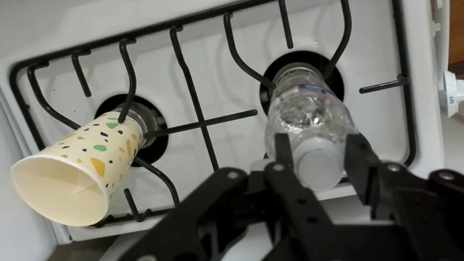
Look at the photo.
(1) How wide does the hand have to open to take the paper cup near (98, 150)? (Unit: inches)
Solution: I'd estimate 3.3in.
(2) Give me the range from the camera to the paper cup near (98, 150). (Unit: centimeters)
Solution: 29.5cm, roughly.
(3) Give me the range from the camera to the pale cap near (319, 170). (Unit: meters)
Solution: About 0.167m.
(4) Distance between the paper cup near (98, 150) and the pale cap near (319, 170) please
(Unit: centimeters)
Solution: 22.8cm or so.
